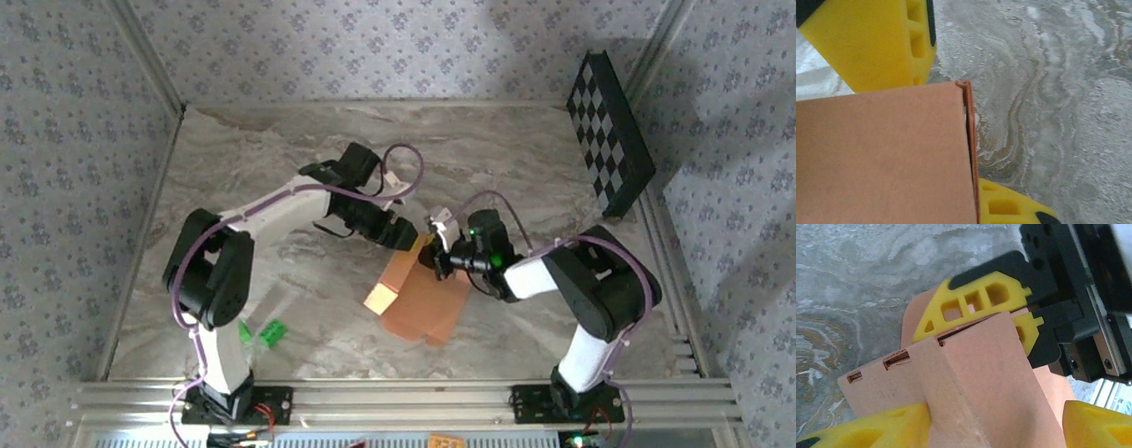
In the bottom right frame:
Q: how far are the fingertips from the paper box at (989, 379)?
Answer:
Approximately 1.8 centimeters.
